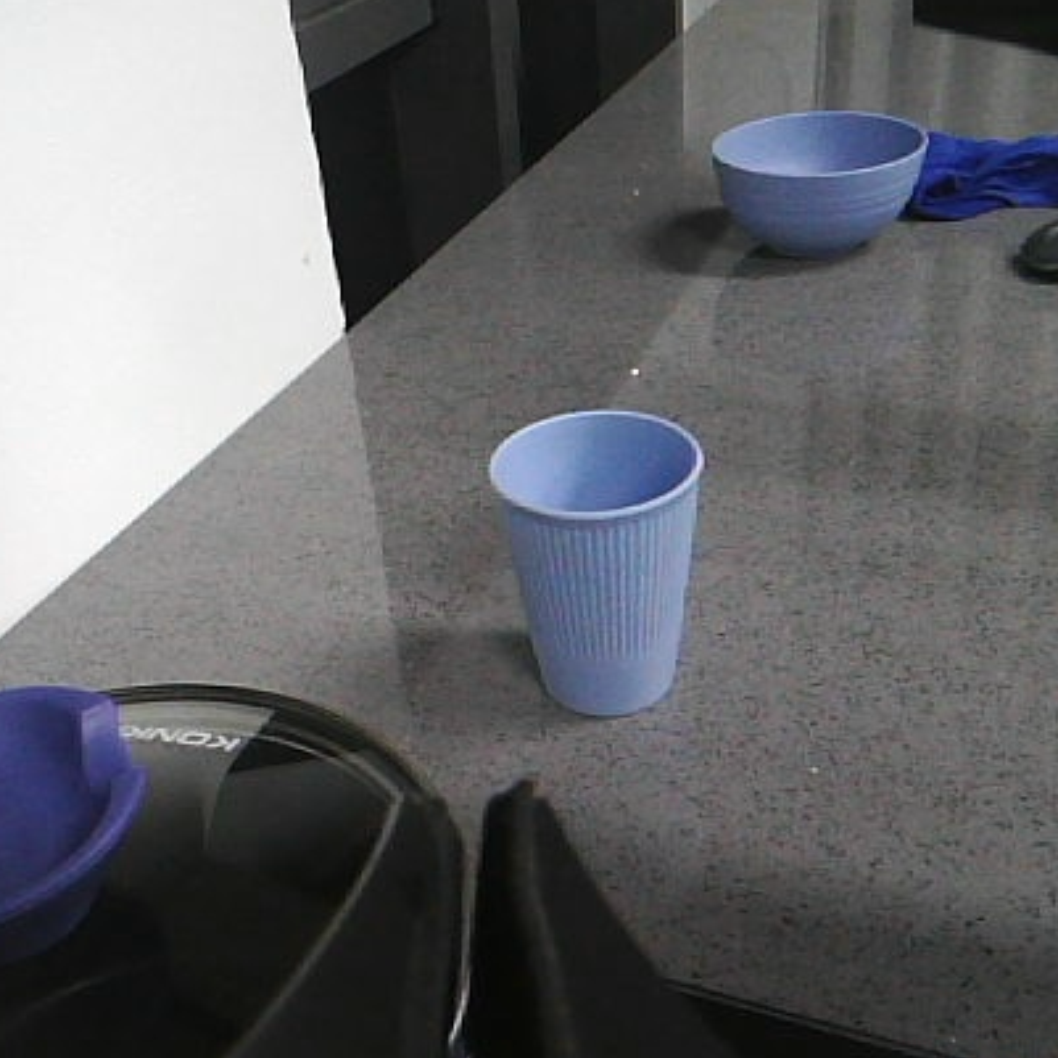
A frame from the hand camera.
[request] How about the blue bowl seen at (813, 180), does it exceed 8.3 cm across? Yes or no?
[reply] Yes.
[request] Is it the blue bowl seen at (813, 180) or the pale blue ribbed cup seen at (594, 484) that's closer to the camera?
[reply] pale blue ribbed cup
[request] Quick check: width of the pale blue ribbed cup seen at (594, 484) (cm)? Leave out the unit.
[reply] 6.7
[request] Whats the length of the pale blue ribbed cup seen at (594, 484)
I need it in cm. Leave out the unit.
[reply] 12.3
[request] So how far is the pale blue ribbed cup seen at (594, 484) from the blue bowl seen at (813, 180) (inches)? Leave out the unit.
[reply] 16.0
